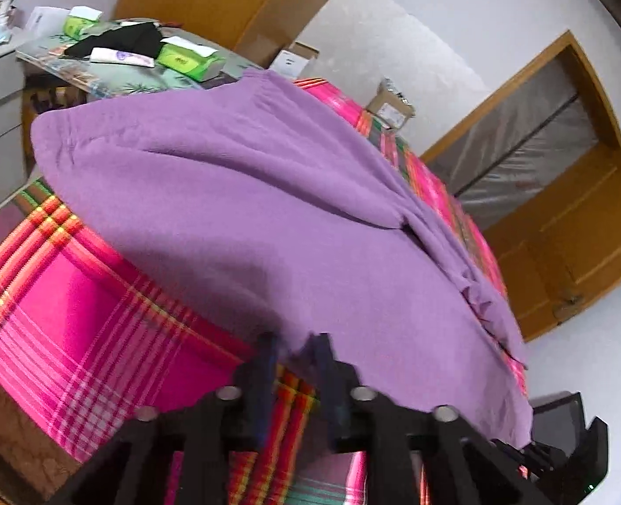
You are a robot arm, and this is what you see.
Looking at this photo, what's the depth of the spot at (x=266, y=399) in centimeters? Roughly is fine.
7 centimeters
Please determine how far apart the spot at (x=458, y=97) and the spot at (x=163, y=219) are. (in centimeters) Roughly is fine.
154 centimeters
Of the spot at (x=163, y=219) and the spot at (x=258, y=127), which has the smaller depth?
The spot at (x=163, y=219)
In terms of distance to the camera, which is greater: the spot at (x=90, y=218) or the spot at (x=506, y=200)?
The spot at (x=506, y=200)
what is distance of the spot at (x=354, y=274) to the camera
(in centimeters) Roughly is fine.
19 centimeters
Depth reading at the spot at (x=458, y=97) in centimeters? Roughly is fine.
110 centimeters
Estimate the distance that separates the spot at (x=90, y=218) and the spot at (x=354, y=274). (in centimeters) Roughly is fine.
16 centimeters
